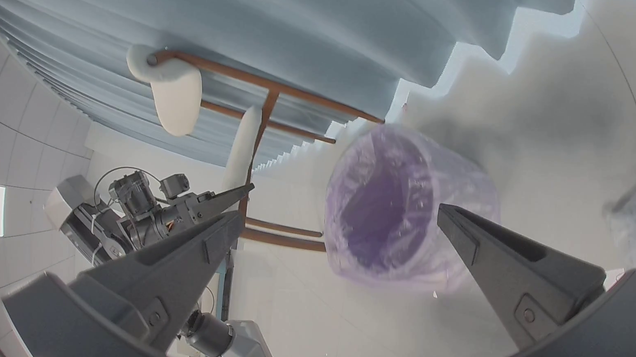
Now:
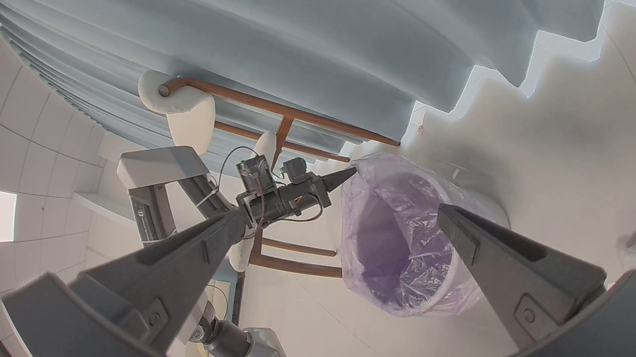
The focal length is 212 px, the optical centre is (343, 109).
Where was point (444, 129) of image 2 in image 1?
[428, 106]
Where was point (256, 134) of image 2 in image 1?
[241, 112]
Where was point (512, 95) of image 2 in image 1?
[494, 71]
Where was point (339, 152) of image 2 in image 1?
[325, 133]
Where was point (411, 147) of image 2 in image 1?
[395, 124]
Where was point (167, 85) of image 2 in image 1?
[155, 55]
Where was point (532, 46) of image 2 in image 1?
[512, 22]
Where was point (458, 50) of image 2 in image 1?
[441, 27]
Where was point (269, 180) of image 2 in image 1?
moved
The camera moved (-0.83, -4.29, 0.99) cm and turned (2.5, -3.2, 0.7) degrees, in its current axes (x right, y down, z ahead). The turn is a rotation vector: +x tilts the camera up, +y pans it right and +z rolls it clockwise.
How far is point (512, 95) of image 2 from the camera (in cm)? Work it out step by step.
Match in image 1: (494, 71)
Lens distortion: too large to triangulate
Depth by eye: about 39.3 cm
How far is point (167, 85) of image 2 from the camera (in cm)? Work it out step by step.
Match in image 1: (155, 55)
Lens distortion: too large to triangulate
Depth by eye: about 37.6 cm
